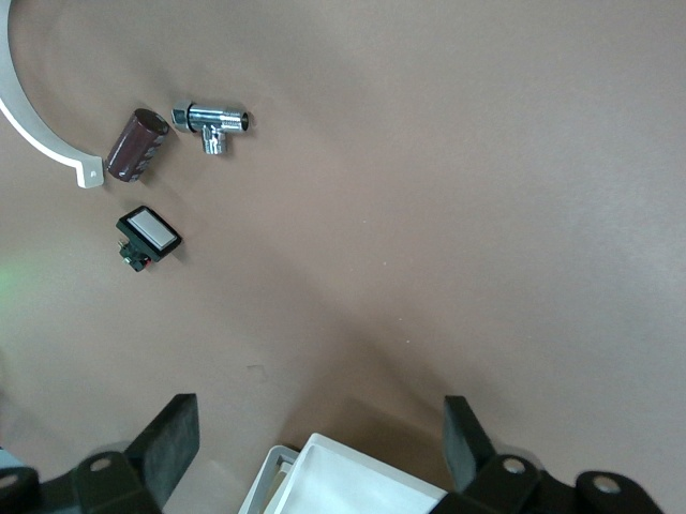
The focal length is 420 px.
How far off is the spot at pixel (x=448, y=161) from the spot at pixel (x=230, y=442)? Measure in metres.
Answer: The distance is about 0.434 m.
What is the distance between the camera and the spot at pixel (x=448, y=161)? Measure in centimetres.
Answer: The depth is 32.1 cm.
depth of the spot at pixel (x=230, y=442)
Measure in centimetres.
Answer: Roughly 52.6 cm from the viewpoint.
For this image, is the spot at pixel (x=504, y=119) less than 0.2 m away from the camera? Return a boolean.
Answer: false
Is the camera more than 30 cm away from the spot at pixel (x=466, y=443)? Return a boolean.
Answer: false
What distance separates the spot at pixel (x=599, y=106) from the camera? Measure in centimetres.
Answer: Maybe 28.4 cm.
